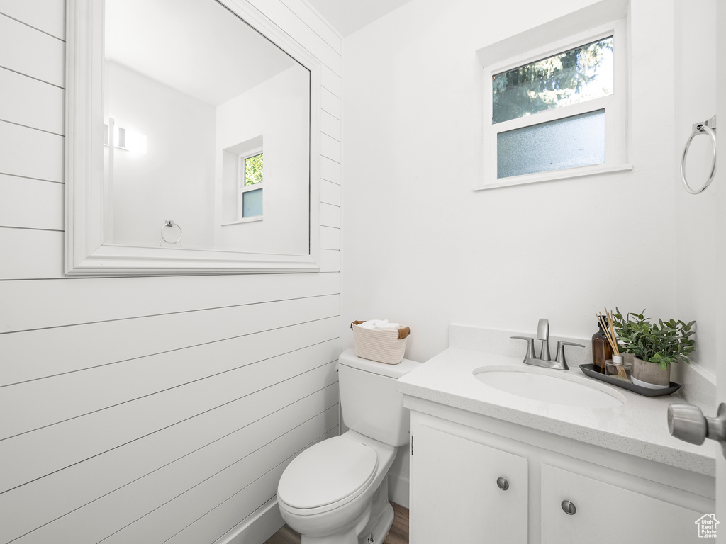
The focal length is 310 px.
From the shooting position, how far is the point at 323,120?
1779 millimetres

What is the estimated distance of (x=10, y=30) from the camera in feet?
2.52

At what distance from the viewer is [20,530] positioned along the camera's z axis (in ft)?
2.58

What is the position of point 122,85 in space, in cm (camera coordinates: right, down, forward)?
(-75, -58, 97)

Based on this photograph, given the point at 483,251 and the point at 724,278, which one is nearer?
the point at 724,278

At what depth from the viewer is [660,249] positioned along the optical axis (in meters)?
1.11

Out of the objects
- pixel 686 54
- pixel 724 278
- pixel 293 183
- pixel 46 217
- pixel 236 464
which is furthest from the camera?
pixel 293 183

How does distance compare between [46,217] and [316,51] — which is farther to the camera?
[316,51]

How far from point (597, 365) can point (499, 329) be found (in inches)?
14.3

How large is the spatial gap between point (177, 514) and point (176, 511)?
13 mm

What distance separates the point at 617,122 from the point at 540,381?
1070 millimetres

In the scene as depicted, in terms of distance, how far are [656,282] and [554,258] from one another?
326 millimetres

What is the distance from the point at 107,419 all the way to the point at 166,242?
1.88ft

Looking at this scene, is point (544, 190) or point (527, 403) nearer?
point (527, 403)

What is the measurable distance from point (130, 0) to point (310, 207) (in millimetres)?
976

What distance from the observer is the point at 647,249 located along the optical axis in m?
1.13

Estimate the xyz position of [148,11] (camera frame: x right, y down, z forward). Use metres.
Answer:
(-0.71, -0.86, 1.03)

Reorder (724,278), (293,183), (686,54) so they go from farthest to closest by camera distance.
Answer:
(293,183)
(686,54)
(724,278)

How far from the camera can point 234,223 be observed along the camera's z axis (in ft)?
4.31

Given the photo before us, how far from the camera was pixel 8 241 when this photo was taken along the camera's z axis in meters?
0.77

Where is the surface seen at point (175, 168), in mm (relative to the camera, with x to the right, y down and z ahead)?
(-676, -374, 1119)

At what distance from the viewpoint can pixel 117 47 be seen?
946 millimetres

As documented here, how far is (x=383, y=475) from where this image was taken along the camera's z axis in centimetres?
132
